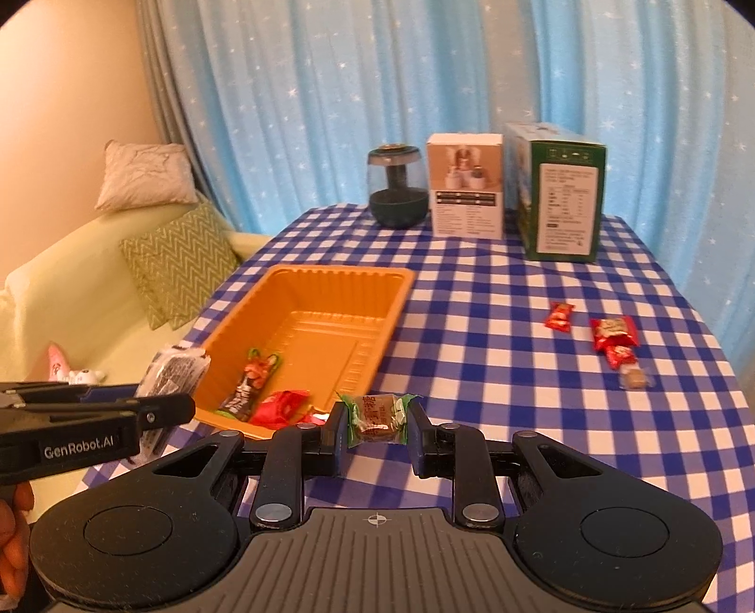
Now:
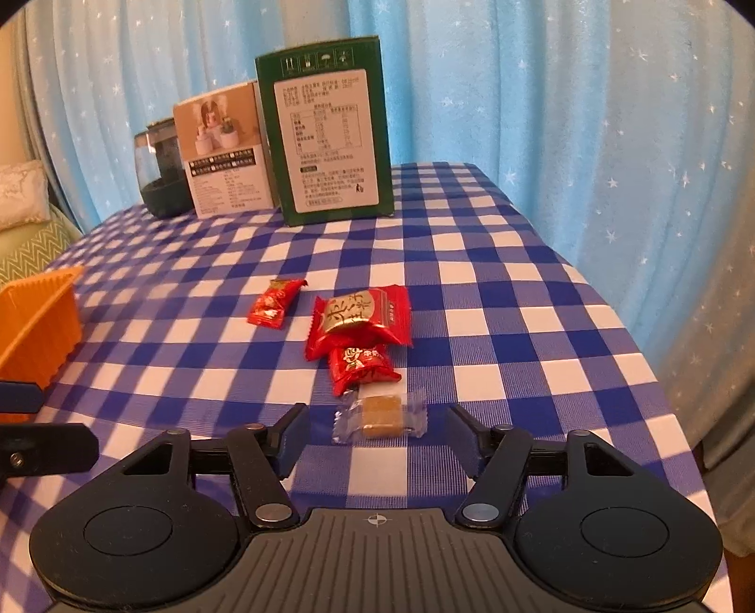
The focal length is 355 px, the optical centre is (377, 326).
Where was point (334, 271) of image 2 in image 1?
[582, 300]
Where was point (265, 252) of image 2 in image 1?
[527, 279]
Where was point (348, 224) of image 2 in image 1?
[570, 266]
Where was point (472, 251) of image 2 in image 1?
[647, 296]
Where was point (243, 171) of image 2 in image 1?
[484, 209]
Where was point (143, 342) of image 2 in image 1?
[469, 332]
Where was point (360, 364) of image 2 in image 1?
[625, 354]
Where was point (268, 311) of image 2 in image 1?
[560, 322]
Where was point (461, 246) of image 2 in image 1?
[641, 292]
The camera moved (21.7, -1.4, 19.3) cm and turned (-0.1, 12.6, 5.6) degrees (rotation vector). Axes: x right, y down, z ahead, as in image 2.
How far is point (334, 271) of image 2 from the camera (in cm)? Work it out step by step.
Match in image 1: (582, 300)
Lens distortion: too large to triangulate
Depth by eye: about 29.3 cm
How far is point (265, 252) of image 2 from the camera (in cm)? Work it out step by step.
Match in image 1: (527, 279)
Lens distortion: too large to triangulate
Depth by eye: about 33.8 cm
